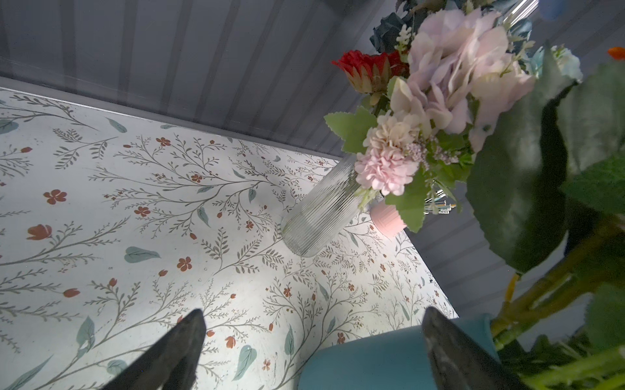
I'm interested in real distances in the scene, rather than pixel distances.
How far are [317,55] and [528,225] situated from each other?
42.4 centimetres

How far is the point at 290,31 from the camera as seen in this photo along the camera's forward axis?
37.6 cm

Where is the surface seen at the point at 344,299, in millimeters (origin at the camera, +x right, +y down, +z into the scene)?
(55, 169, 376)

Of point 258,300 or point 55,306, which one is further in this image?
point 258,300

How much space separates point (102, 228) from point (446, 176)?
0.34 m

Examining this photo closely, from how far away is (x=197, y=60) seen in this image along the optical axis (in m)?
0.35

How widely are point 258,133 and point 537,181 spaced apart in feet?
1.61

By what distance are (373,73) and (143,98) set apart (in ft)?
1.23

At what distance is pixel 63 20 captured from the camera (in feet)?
0.86

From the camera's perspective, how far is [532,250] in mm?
129

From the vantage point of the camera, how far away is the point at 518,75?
140 millimetres

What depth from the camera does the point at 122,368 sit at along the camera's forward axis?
0.19 meters

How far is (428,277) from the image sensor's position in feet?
1.94

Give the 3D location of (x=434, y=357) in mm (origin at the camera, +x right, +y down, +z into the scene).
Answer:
(48, 60, 86)

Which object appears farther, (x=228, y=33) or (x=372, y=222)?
(x=372, y=222)

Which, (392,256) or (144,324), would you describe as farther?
(392,256)

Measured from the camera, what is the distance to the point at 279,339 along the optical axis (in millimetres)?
277

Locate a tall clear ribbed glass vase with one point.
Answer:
(317,213)

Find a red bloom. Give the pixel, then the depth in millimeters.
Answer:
(368, 67), 213 millimeters
